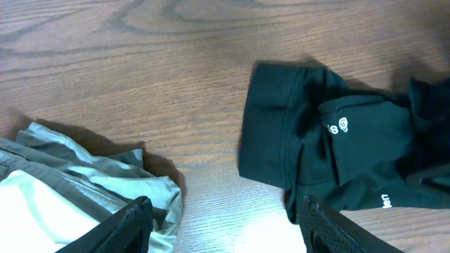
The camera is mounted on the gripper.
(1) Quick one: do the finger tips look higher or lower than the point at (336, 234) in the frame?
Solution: higher
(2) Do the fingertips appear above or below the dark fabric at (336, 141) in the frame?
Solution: below
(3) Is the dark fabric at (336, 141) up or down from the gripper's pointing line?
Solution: down
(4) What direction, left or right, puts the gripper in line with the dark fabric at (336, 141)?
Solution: right
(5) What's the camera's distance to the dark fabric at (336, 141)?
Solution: 26.5 cm
